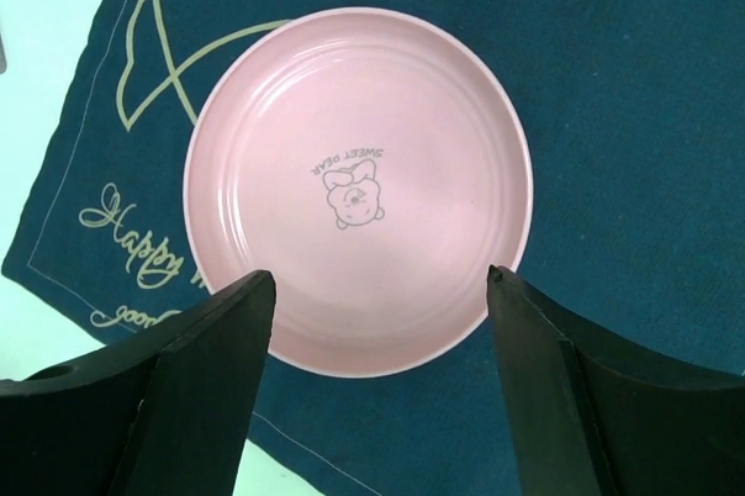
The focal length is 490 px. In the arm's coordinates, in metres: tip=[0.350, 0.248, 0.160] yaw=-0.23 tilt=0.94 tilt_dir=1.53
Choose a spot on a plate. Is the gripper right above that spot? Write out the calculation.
Plate: at (360, 168)
Where the gripper would land: (446, 259)
Error right in the picture: about -0.048 m
Error up in the picture: about 0.052 m
Picture right, in the arm's axes = (cos(yaw), sin(yaw)) = (cos(-0.23), sin(-0.23)) = (0.974, -0.228)
Picture up, in the arm's axes = (-sin(yaw), cos(yaw)) = (0.228, 0.974)
Move = error right * picture right + error up * picture up = -0.048 * (0.974, -0.228) + 0.052 * (0.228, 0.974) = (-0.035, 0.062) m
Goal = tip + move = (0.350, 0.248) + (-0.035, 0.062) = (0.315, 0.310) m
Distance to move = sqrt((-0.035)^2 + 0.062^2) = 0.071 m
Lined up (within 0.02 m)? 0.071 >= 0.02, so no
